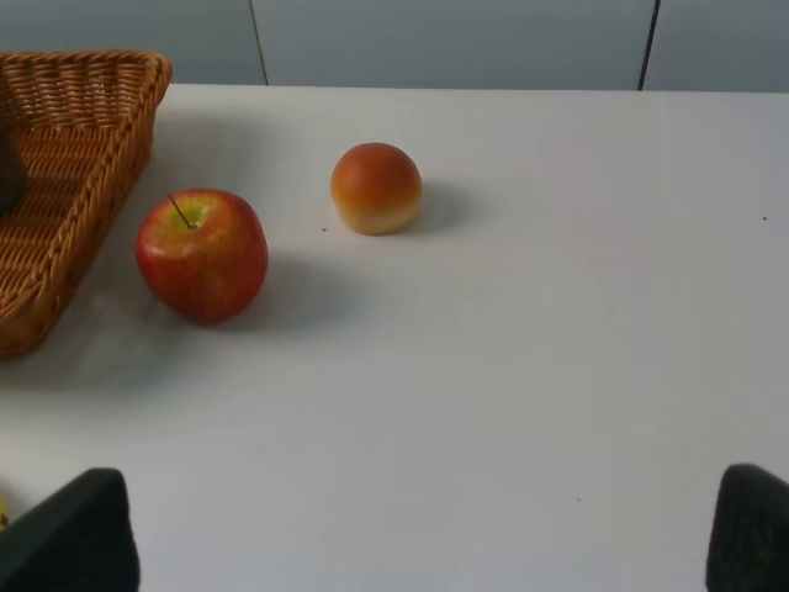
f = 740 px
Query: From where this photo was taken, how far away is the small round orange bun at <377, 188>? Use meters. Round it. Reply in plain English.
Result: Measured from the camera, the small round orange bun at <377, 188> is 0.52 meters away.
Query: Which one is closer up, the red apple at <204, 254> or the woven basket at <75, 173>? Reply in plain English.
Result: The nearer to the camera, of the red apple at <204, 254> and the woven basket at <75, 173>, is the red apple.
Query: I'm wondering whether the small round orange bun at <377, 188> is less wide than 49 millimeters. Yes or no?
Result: no
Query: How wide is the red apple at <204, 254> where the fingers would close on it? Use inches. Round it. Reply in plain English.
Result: The real width of the red apple at <204, 254> is roughly 3 inches.
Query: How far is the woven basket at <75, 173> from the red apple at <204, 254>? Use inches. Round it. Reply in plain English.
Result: The estimated distance from the red apple at <204, 254> to the woven basket at <75, 173> is 8 inches.
